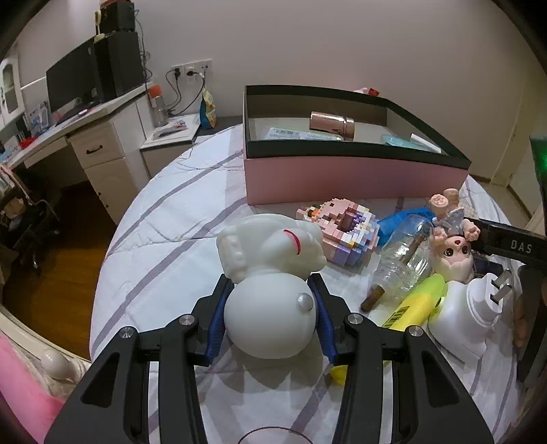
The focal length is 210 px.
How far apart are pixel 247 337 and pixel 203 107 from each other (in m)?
1.137

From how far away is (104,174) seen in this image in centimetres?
77.7

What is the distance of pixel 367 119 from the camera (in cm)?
33.1

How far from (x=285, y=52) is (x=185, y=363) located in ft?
4.346

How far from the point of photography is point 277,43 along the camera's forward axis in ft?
2.787

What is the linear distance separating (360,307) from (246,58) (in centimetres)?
127.6

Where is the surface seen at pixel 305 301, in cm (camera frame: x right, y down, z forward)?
(1.4, 2.9, 7.6)

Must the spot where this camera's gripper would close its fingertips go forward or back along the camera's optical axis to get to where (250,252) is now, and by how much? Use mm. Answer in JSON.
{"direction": "back", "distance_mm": 41}

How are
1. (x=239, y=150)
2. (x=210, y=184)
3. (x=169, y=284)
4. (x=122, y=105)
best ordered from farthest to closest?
1. (x=122, y=105)
2. (x=239, y=150)
3. (x=210, y=184)
4. (x=169, y=284)

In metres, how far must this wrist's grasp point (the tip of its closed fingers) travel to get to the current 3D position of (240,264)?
0.047

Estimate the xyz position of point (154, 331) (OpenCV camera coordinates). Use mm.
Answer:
(-45, 42, 67)

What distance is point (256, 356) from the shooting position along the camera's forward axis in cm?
7.7

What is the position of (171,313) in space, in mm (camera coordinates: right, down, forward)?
(-60, 55, 112)

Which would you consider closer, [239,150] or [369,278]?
[369,278]

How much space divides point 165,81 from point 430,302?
1405 mm

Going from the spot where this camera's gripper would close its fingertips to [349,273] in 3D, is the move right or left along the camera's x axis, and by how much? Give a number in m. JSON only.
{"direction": "right", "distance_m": 0.056}

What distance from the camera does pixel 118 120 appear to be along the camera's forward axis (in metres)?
0.656

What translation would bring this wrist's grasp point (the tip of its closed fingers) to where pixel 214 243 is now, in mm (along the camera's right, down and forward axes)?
(-38, -21, 19)

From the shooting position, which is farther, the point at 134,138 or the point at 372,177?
the point at 134,138

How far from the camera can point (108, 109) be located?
56.3 cm

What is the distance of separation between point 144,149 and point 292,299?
1093 mm

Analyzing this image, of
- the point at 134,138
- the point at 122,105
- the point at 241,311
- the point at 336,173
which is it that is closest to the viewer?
the point at 241,311

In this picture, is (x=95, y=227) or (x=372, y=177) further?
(x=95, y=227)

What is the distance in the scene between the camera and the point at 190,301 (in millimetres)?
118

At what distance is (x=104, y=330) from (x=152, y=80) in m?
1.363

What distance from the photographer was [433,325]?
0.092 metres

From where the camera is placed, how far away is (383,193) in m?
0.184
